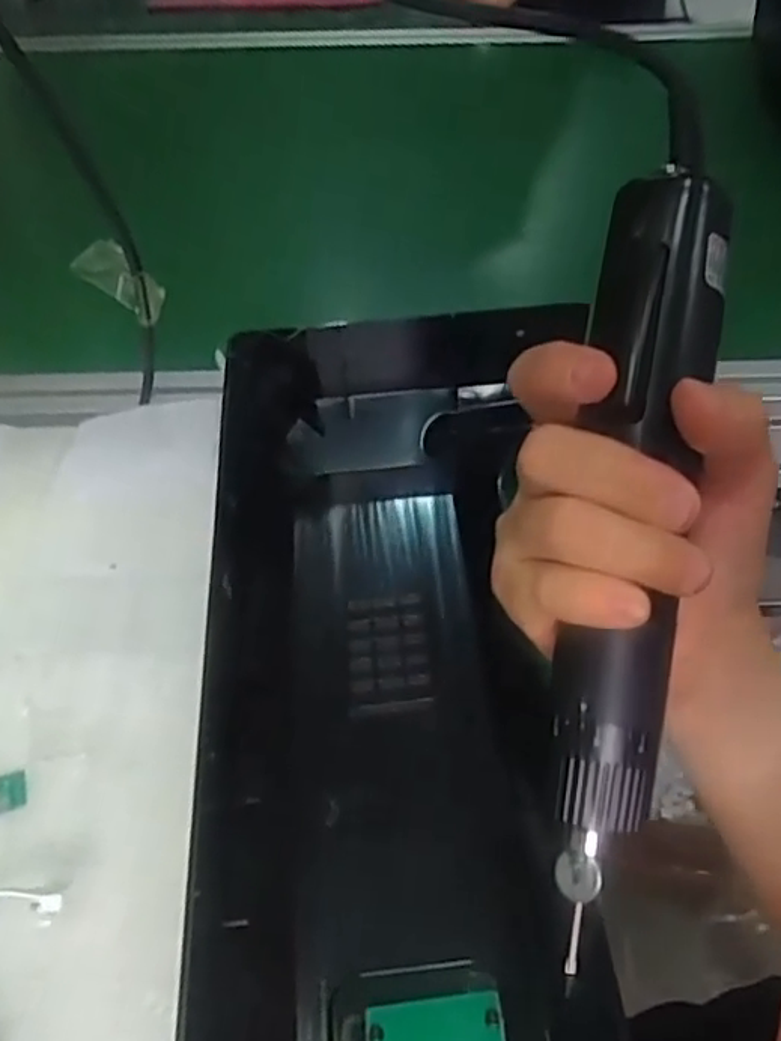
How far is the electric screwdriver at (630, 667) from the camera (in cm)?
24.6
